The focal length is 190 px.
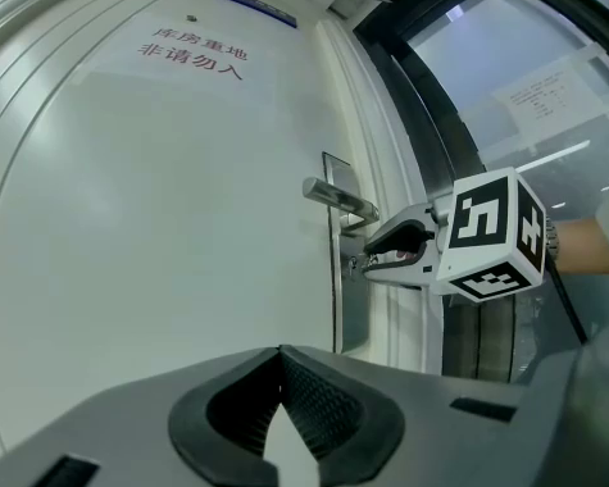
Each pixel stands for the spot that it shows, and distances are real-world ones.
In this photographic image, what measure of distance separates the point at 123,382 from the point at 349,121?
1.888ft

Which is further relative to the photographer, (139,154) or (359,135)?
(359,135)

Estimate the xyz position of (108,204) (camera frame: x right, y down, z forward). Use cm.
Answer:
(-18.7, -4.2, 13.0)

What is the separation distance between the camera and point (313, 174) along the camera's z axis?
0.303 meters

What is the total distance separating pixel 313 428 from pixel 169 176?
0.244m

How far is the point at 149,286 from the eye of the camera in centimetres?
14.2

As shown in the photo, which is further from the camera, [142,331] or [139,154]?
[139,154]

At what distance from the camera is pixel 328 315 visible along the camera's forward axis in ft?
0.849

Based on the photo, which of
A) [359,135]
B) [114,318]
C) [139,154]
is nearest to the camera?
[114,318]

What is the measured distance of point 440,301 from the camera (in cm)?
45.2

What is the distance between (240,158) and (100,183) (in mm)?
165

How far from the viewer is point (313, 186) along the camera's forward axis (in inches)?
7.84

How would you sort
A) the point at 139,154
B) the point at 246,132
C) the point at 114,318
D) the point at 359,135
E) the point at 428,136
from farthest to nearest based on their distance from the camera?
1. the point at 428,136
2. the point at 359,135
3. the point at 246,132
4. the point at 139,154
5. the point at 114,318

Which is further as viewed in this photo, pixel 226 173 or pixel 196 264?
pixel 226 173

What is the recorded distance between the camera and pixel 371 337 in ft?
0.964

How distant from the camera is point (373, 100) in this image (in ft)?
1.458

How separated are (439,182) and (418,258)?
0.489 m

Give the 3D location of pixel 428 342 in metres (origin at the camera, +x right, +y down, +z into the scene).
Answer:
(0.244, 0.185, 0.322)

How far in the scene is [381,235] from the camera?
25.9 centimetres

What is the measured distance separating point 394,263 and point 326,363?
0.173m

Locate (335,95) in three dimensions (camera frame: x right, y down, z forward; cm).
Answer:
(8.7, -37.1, 42.7)

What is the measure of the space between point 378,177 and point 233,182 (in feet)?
0.901

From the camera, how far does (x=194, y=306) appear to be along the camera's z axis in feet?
0.533
